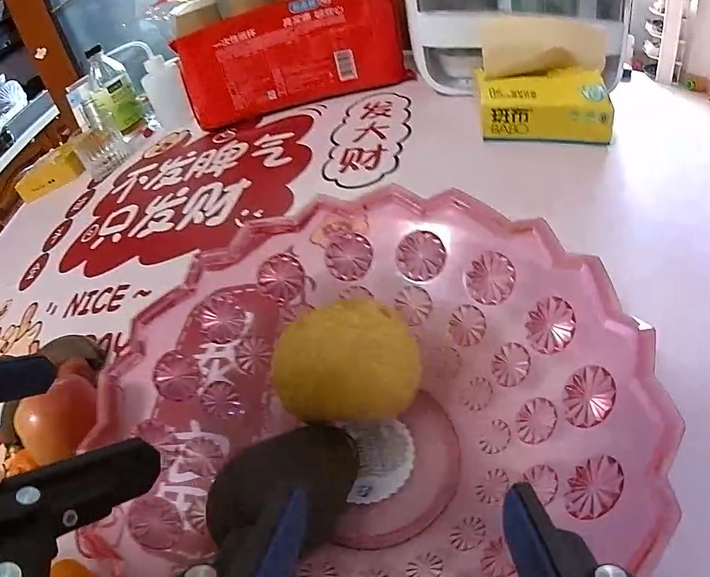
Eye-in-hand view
From the lens, point column 198, row 284 is about 24 centimeters away.
Between point column 67, row 493 and point column 147, row 518, the distance is 11 centimeters.
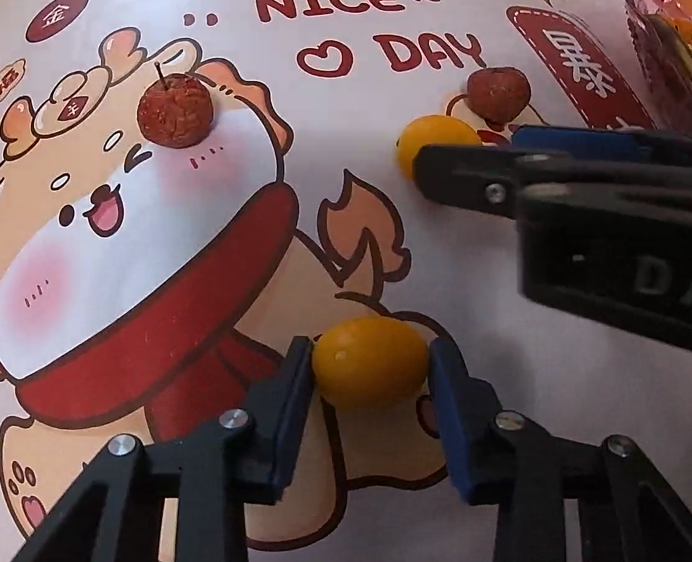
From the lens, point column 673, row 267 is about 4 centimeters away.
Between point column 587, row 278 and point column 348, row 104, the distance is 15 centimeters.
